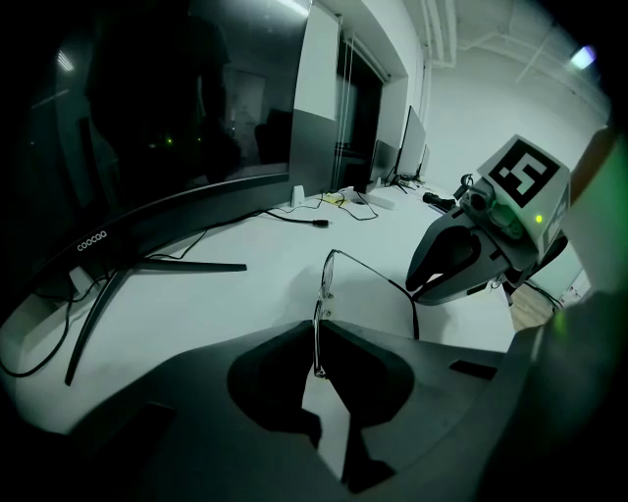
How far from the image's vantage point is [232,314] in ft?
0.513

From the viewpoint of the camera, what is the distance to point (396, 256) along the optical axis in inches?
10.81

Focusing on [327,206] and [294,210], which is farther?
[327,206]

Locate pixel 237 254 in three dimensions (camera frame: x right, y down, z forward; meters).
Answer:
(-0.135, 0.007, 0.242)

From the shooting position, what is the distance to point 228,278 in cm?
19.8

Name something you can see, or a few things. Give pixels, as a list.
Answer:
- splayed stand [175,266]

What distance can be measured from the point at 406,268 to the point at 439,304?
129mm

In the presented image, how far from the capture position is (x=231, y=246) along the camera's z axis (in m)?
0.256

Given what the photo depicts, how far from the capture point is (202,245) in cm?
25.0

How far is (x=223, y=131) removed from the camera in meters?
0.146

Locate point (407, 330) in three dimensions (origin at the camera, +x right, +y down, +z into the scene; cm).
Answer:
(11.6, 10.1, 15.5)

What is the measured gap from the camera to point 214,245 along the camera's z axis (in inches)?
9.96

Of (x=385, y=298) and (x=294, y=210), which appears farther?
(x=294, y=210)

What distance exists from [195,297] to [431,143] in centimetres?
322.8

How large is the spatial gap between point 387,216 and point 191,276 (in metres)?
0.516

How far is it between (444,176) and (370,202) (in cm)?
255.0

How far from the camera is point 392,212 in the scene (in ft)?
1.586

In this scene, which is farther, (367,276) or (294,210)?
(294,210)
